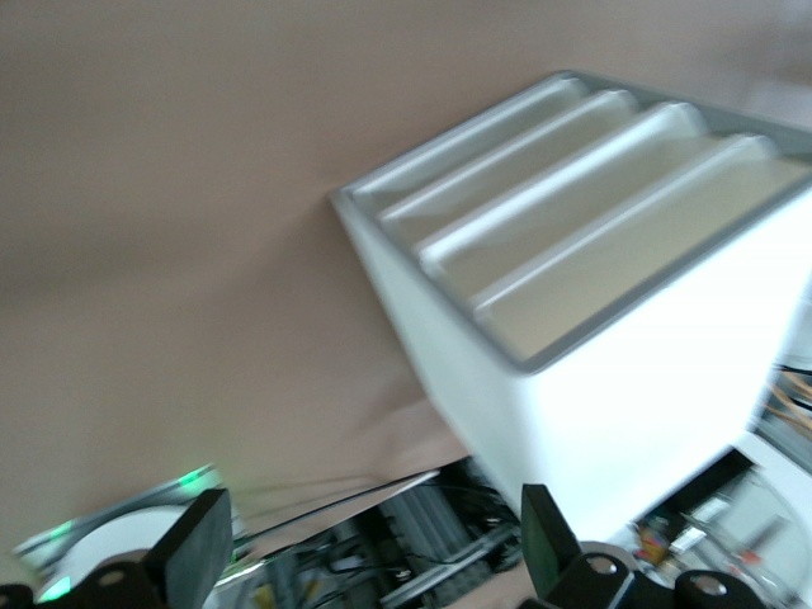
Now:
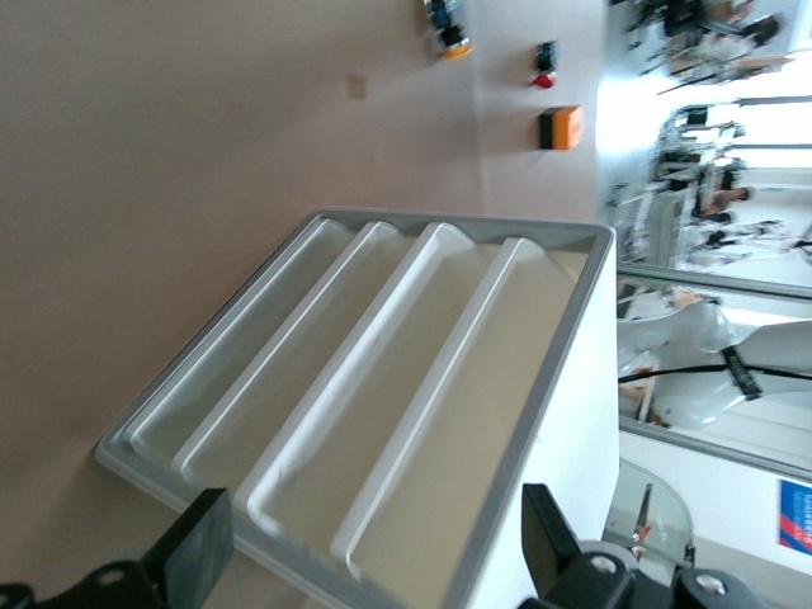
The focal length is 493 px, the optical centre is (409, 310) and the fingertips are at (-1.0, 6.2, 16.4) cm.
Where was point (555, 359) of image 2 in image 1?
[723, 235]
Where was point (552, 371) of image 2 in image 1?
[714, 243]
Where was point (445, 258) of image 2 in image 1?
[663, 140]
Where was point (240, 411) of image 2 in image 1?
[439, 197]
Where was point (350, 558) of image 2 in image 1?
[486, 307]
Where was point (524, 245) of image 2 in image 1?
[761, 141]
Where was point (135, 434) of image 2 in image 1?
[357, 190]
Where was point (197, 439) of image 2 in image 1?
[402, 205]
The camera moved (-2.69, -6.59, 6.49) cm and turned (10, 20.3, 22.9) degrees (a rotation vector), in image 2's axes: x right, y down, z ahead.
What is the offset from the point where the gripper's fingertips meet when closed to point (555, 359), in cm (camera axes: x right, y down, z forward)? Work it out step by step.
In image 1: (723, 235)
Lens distortion: small
With the camera's turn undone = (723, 235) rotated by (-10, -20.3, -22.9) degrees = (486, 257)
Disparity in y = 257 - 359 = -102 px
Pixels from centre = 257 - 310 = -53 px
Depth = (focal length · move down - pixels from centre · move ahead) / disparity = (493 · (-6.59) - (-53) · 6.49) / (-102) = (-3248.87 - (-343.97)) / (-102) = -2904.9 / (-102) = 28.5 cm
Right of the camera = (x - centre x) · depth / focal length = (555 - 409) · 28.5 / 493 = 8.4 cm
Down from the camera = (y - centre y) · depth / focal length = (359 - 310) · 28.5 / 493 = 2.8 cm
From the fingertips = (right, down, depth) - fingertips = (8.4, 2.8, 28.5) - (-1.0, 6.2, 16.4) = (9.4, -3.4, 12.1) cm
Would closing now pinch that exact spot? no
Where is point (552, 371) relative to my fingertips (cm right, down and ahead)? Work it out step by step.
In image 1: (714, 243)
Lens distortion: small
With the camera's turn undone = (714, 243) rotated by (-10, -20.3, -22.9) degrees = (483, 266)
Disparity in y = 266 - 371 = -105 px
Pixels from centre = 266 - 310 = -44 px
Depth = (focal length · move down - pixels from centre · move ahead) / disparity = (493 · (-6.59) - (-44) · 6.49) / (-105) = (-3248.87 - (-285.56)) / (-105) = -2963.31 / (-105) = 28.2 cm
Right of the camera = (x - centre x) · depth / focal length = (552 - 409) · 28.2 / 493 = 8.2 cm
Down from the camera = (y - centre y) · depth / focal length = (371 - 310) · 28.2 / 493 = 3.5 cm
From the fingertips = (right, down, depth) - fingertips = (8.2, 3.5, 28.2) - (-1.0, 6.2, 16.4) = (9.2, -2.7, 11.8) cm
Would closing now pinch that exact spot? no
